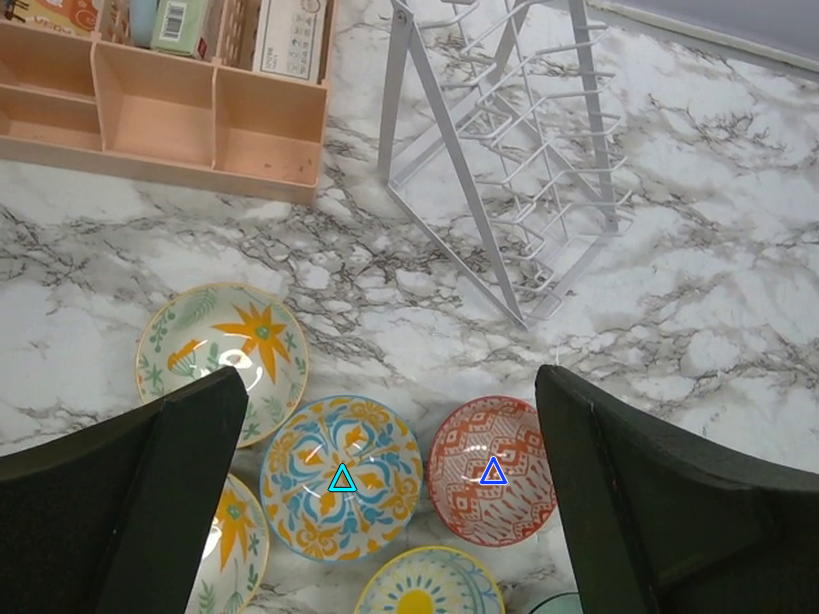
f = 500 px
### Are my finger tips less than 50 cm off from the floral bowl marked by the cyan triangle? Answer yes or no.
Yes

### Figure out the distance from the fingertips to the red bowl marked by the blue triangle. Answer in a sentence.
It's 33.1 cm.

